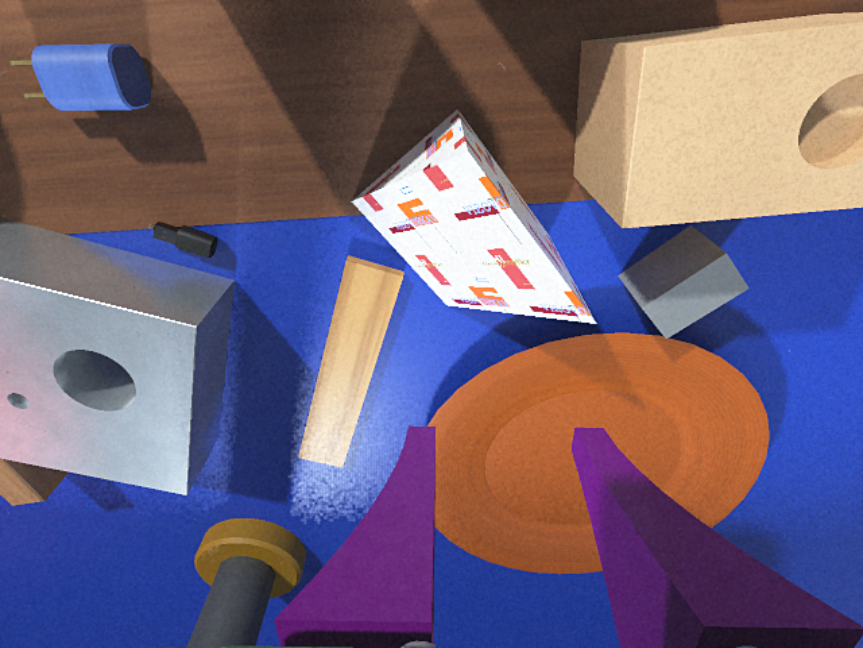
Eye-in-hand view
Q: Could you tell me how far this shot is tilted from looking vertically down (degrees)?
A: 32
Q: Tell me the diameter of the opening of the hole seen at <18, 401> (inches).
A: 0.4
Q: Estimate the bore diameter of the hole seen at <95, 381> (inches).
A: 1.6
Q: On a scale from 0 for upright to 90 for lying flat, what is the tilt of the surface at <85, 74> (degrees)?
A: 89
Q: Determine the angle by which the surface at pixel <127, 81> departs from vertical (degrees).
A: 0
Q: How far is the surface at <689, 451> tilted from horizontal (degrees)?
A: 18
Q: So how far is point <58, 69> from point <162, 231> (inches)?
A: 3.1
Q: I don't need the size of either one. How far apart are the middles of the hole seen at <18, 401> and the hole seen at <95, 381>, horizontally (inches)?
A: 2.0
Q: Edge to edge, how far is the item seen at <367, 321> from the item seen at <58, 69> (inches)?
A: 4.6
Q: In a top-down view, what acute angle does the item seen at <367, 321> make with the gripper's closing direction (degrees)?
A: 72
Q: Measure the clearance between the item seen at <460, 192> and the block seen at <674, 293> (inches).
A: 2.0
